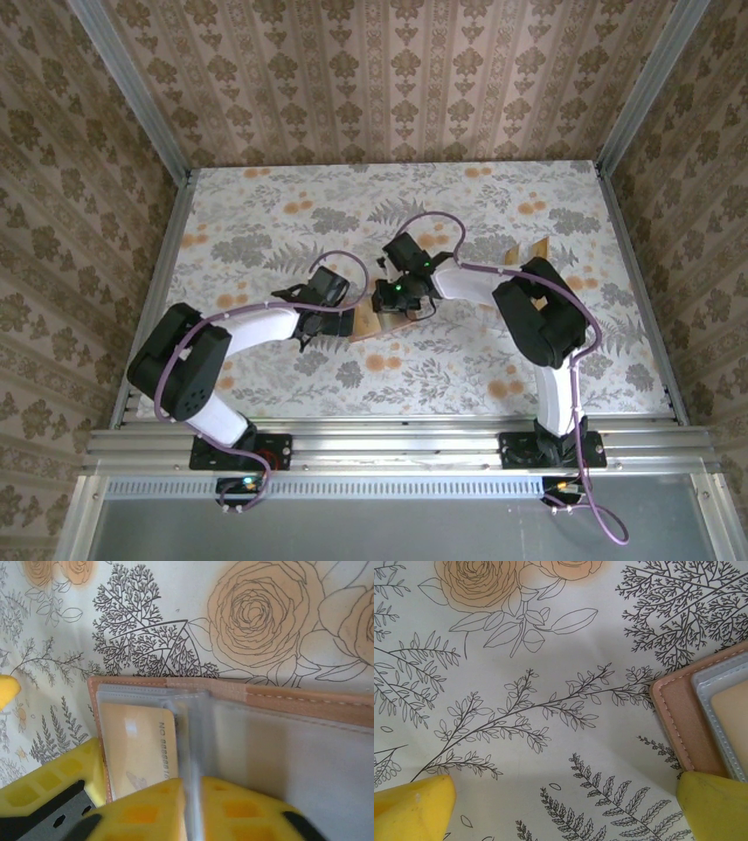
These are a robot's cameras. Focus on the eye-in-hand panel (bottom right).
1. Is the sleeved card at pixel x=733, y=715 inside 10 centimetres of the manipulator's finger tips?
Yes
